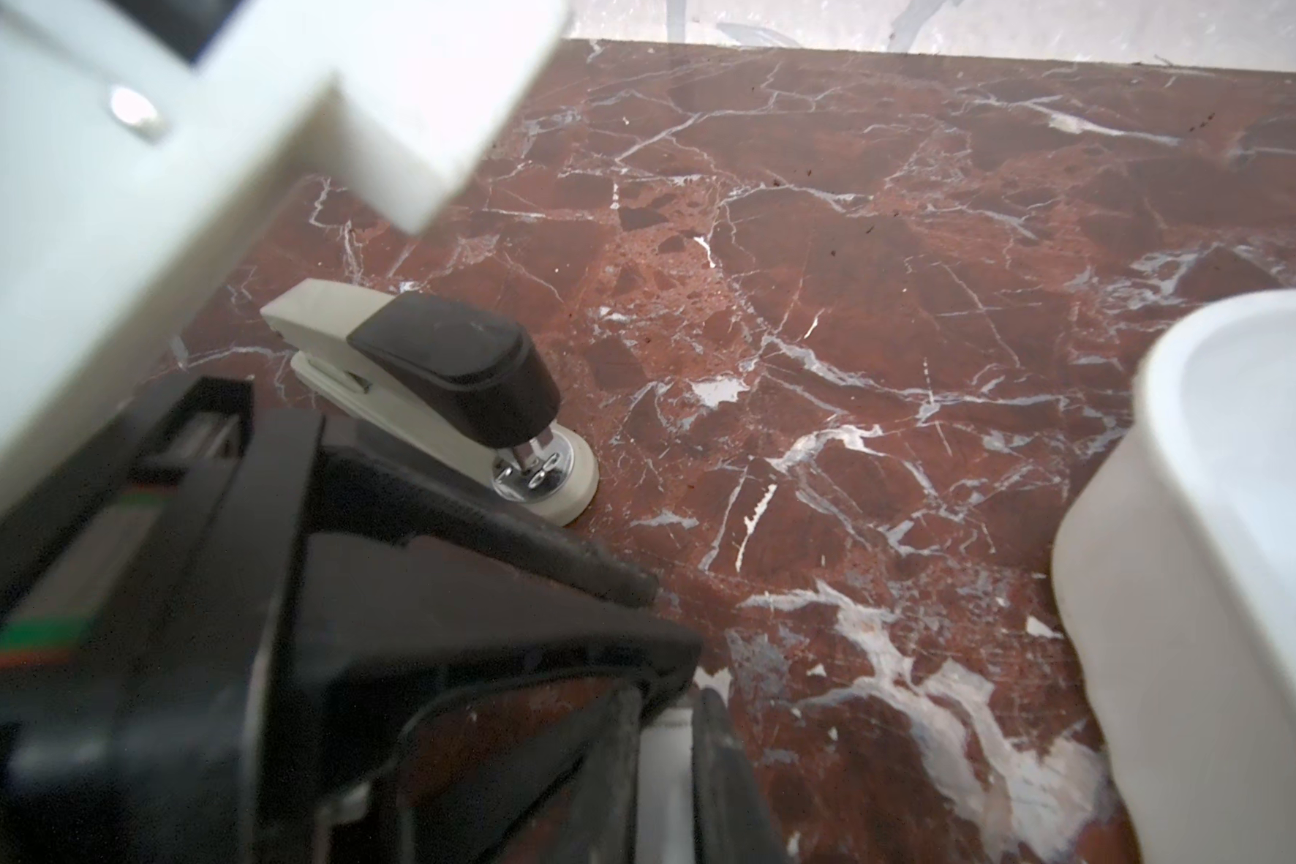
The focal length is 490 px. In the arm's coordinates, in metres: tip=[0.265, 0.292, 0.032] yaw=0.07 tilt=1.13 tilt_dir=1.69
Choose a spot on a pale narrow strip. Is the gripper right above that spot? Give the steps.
Pale narrow strip: pixel (665, 778)
Going straight down, the gripper lands at: (652, 712)
Error right in the image ≈ 0.002 m
Error up in the image ≈ -0.010 m
Image right, in the arm's axes = (cos(yaw), sin(yaw)) = (cos(0.07), sin(0.07)) = (0.998, 0.070)
Image up, in the arm's axes = (-sin(yaw), cos(yaw)) = (-0.070, 0.998)
Move = error right × image right + error up × image up = 0.002 × (0.998, 0.070) + (-0.010) × (-0.070, 0.998) = (0.003, -0.010) m
New position = tip + move = (0.265, 0.292) + (0.003, -0.010) = (0.268, 0.282) m
Length of the move = √(0.003² + (-0.010)²) = 0.010 m
Lined up (within 0.02 m)? 0.010 < 0.02, so yes
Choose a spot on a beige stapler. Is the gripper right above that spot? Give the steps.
Beige stapler: pixel (431, 389)
Going straight down, the gripper lands at: (652, 712)
Error right in the image ≈ -0.058 m
Error up in the image ≈ 0.071 m
Image right, in the arm's axes = (cos(yaw), sin(yaw)) = (cos(0.07), sin(0.07)) = (0.998, 0.070)
Image up, in the arm's axes = (-sin(yaw), cos(yaw)) = (-0.070, 0.998)
Move = error right × image right + error up × image up = -0.058 × (0.998, 0.070) + 0.071 × (-0.070, 0.998) = (-0.063, 0.067) m
New position = tip + move = (0.265, 0.292) + (-0.063, 0.067) = (0.202, 0.359) m
Length of the move = √((-0.063)² + 0.067²) = 0.092 m
Lined up (within 0.02 m)? 0.092 ≥ 0.02, so no
